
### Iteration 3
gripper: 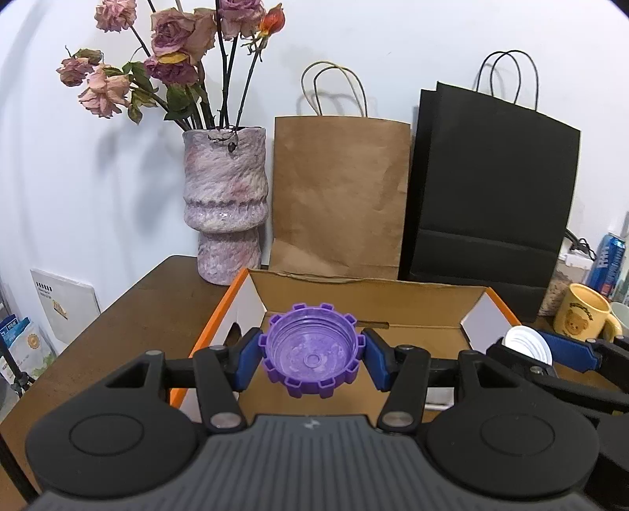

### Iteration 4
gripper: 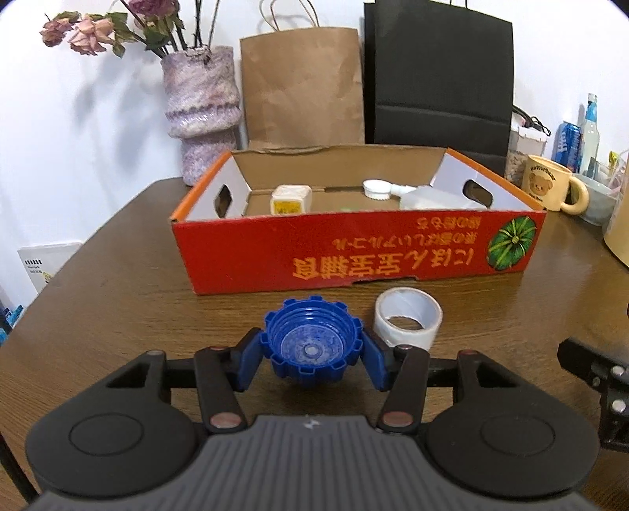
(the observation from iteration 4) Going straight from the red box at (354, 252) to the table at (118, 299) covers two hundred twenty-seven millimetres.
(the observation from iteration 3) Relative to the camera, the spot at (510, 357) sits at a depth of one hundred thirty-six millimetres.
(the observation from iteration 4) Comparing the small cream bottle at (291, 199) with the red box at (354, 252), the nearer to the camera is the red box.
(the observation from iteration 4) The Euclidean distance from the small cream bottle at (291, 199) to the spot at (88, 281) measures two hundred sixty millimetres.
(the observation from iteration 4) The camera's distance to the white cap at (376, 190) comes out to three hundred ninety-nine millimetres.
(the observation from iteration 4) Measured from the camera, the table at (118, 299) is two hundred forty millimetres away.
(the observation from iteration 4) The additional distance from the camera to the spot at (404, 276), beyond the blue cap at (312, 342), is eighty-nine millimetres.
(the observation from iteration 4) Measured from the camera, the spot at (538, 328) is one hundred ninety-two millimetres away.
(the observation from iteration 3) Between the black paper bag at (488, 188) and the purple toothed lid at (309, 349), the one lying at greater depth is the black paper bag.
